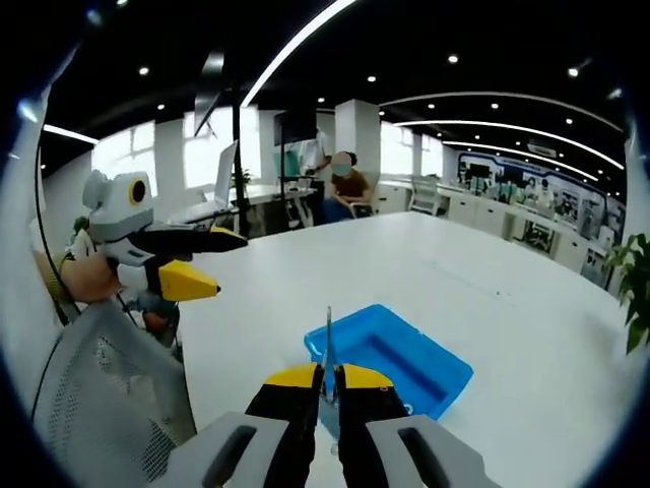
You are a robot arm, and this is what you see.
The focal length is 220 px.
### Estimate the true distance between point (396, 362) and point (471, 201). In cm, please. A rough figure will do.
262cm

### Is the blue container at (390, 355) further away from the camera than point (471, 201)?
No

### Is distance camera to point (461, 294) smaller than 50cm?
Yes

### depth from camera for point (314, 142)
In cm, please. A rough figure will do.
224cm

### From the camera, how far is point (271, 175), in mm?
4067mm

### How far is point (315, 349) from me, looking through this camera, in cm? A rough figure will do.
22cm

